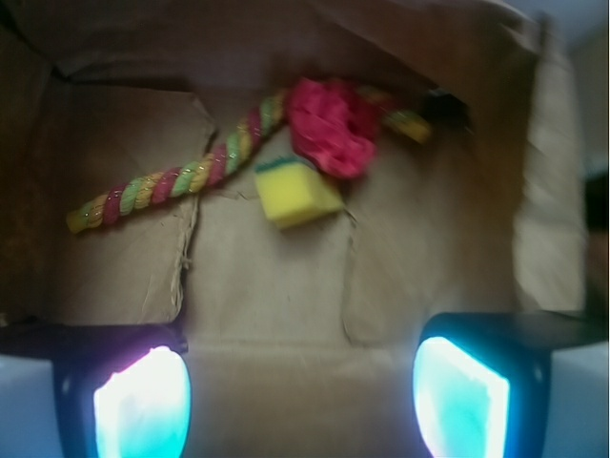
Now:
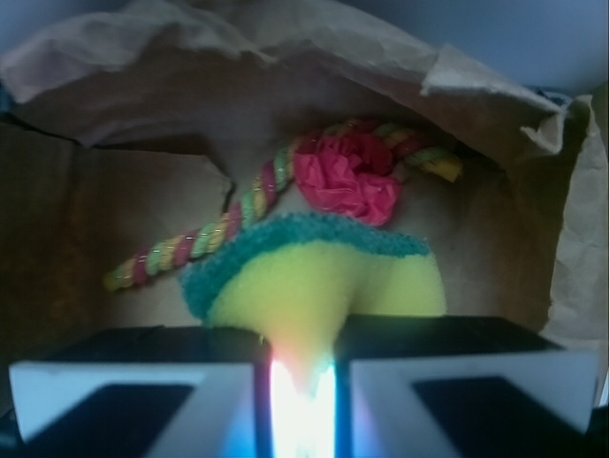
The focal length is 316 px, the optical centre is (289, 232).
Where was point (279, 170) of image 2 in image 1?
[265, 115]
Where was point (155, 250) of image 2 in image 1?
[132, 185]
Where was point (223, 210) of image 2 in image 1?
[206, 151]
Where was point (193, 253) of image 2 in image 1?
[174, 190]
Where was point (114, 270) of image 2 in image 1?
[80, 208]
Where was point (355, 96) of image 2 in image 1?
[341, 52]
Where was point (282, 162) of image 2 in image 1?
[268, 108]
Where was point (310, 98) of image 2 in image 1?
[300, 49]
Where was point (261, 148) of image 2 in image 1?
[245, 98]
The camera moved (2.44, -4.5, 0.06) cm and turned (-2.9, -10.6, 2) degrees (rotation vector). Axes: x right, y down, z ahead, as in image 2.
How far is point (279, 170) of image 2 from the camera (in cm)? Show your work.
Match in image 1: (265, 115)
Lens distortion: small
Without the rotation = (265, 115) rotated by (2.9, 10.6, -2) degrees = (319, 96)
Disparity in y = 96 - 170 = -74 px
Pixels from centre = 96 - 232 = -136 px
Depth = (focal length * move down - pixels from centre * move ahead) / disparity = (316 * (-4.5) - (-136) * 0.06) / (-74) = (-1422 - (-8.16)) / (-74) = -1413.84 / (-74) = 19.1 cm
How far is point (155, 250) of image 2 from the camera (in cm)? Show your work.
Match in image 1: (132, 185)
Lens distortion: small
Without the rotation = (132, 185) rotated by (2.9, 10.6, -2) degrees = (197, 177)
Disparity in y = 177 - 250 = -73 px
Pixels from centre = 177 - 232 = -55 px
Depth = (focal length * move down - pixels from centre * move ahead) / disparity = (316 * (-4.5) - (-55) * 0.06) / (-73) = (-1422 - (-3.3)) / (-73) = -1418.7 / (-73) = 19.4 cm
